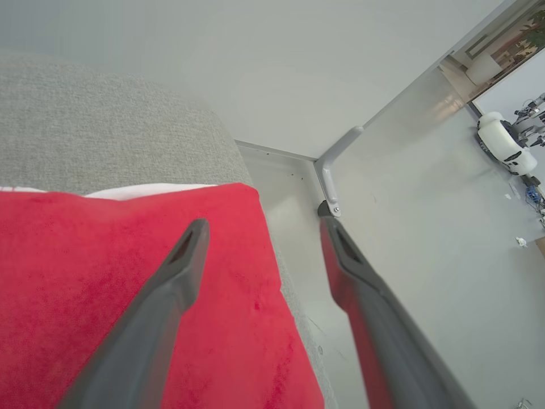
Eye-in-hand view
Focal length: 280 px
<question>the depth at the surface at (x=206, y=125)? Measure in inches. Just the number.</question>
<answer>11.2</answer>
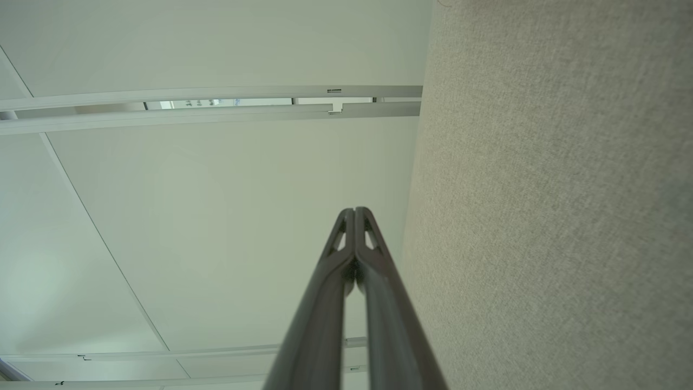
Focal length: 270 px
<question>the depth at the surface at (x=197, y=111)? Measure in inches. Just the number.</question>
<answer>26.2</answer>
